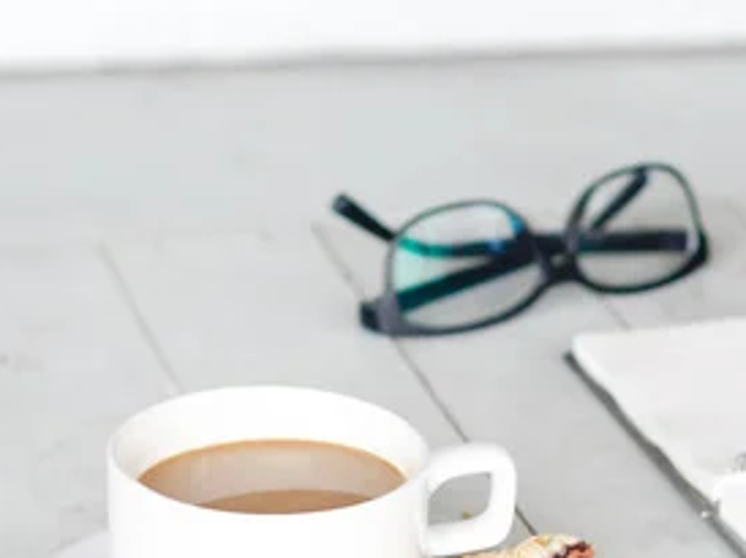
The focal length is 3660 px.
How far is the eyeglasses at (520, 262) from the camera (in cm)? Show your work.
Edge pixels: (383, 265), (707, 231)
True size ≈ 11.6 cm
Apparent size = √((707 - 383)² + (265 - 231)²) = 326 px
Depth = focal length · true size / apparent size = 3660 · 11.6 / 326 = 130.2 cm
